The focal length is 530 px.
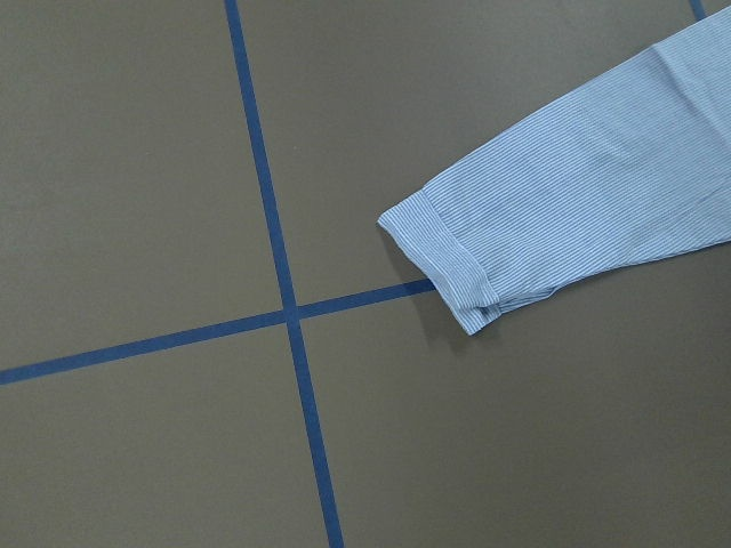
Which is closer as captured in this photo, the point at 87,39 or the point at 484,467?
the point at 484,467

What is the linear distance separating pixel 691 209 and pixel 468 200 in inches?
7.17

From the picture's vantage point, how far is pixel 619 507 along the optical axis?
1.244 ft

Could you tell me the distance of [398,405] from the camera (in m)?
0.385

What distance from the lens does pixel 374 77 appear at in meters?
0.436

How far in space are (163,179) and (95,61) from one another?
0.118 meters

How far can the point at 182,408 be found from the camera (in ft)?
1.235

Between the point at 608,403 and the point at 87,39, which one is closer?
the point at 608,403

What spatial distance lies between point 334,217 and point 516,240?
14.2 cm

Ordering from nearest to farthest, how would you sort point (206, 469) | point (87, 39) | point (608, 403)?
point (206, 469) < point (608, 403) < point (87, 39)

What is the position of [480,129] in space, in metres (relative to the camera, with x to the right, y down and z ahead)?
(0.093, -0.120, 0.432)

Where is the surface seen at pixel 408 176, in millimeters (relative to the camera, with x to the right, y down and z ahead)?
(33, -80, 421)

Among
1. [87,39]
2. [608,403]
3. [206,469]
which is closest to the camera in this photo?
[206,469]

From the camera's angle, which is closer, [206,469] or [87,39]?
[206,469]

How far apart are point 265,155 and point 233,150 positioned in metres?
0.025

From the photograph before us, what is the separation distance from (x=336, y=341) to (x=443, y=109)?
0.208 m

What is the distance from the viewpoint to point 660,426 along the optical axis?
0.392m

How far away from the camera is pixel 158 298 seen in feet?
1.283

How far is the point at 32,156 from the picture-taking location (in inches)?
16.04

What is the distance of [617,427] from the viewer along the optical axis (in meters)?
0.390

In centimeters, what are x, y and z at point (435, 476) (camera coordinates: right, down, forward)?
(4.9, 14.2, 37.7)

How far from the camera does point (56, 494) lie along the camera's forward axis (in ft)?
1.184

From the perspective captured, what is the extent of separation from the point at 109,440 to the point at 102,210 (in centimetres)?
16.8
